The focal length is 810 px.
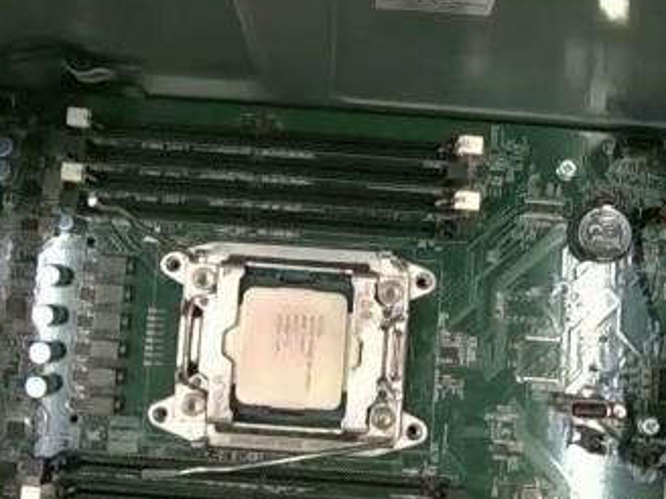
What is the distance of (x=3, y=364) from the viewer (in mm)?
300

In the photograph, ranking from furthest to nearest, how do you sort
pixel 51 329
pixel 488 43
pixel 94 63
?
pixel 51 329 > pixel 94 63 > pixel 488 43

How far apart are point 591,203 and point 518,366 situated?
0.07 meters

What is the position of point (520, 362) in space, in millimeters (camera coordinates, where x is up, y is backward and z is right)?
(-42, -301, 70)

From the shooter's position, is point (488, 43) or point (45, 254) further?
point (45, 254)

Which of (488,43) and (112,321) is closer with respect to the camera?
(488,43)

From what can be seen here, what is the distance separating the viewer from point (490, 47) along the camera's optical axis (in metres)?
0.23

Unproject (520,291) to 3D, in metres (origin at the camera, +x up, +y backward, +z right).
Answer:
(-0.016, -0.303, 0.071)

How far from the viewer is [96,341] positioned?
0.29 meters

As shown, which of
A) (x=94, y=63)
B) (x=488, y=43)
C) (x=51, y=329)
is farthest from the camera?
(x=51, y=329)

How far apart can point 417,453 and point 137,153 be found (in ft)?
0.51

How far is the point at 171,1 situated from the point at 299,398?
146mm

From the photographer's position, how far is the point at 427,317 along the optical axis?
30.2 cm

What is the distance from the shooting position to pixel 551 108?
0.953 ft

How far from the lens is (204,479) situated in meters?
0.29

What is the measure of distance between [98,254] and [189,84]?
73mm

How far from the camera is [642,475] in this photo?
0.30m

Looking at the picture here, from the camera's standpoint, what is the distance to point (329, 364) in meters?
0.29

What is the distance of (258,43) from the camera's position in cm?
24.3

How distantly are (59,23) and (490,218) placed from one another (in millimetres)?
166

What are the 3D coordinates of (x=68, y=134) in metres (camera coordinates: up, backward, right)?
(0.043, -0.300, -0.099)

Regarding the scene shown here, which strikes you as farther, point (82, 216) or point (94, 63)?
point (82, 216)

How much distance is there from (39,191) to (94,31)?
83 millimetres
